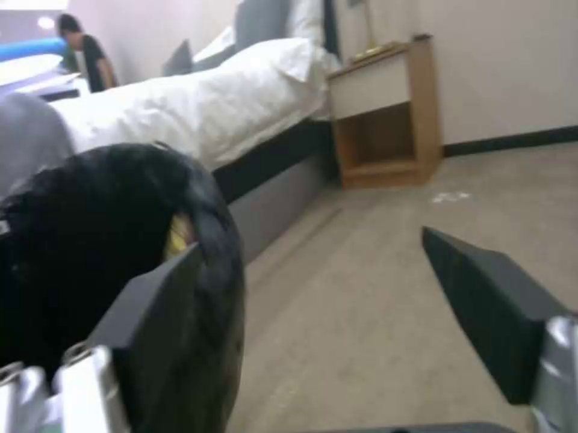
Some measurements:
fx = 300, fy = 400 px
For this image, is the spot at pixel (x=448, y=167) less than 0.5 meters away from the camera?
(A) Yes (B) No
Answer: (B)
Need depth of the bin at pixel (x=90, y=240) from the camera.
(A) 0.2 meters (B) 0.3 meters (C) 0.5 meters
Answer: (B)
At what distance from the camera does the spot at pixel (x=121, y=30) appear?
(A) 5.5 meters (B) 3.1 meters
Answer: (B)
closer one? the spot at pixel (x=319, y=91) / the spot at pixel (x=466, y=190)
(A) the spot at pixel (x=319, y=91) (B) the spot at pixel (x=466, y=190)
Answer: (B)
